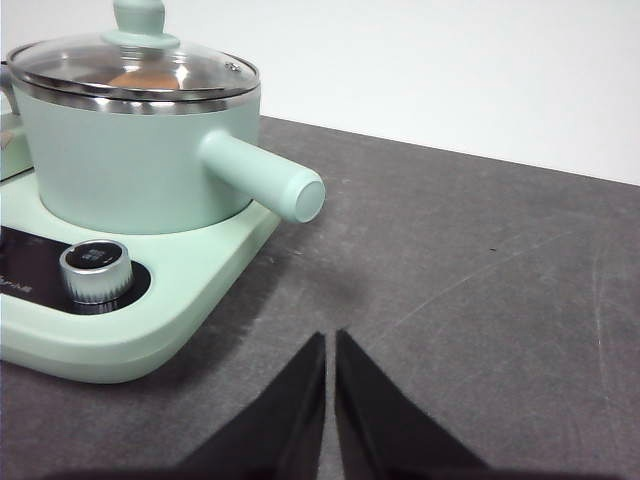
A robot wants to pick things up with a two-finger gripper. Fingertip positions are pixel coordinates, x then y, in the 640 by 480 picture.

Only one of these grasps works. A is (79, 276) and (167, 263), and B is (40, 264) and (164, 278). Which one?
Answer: B

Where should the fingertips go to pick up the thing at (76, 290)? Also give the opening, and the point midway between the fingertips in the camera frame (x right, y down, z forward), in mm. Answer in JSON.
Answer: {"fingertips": [[38, 288], [153, 270]], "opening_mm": 55, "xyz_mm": [-124, 22, 244]}

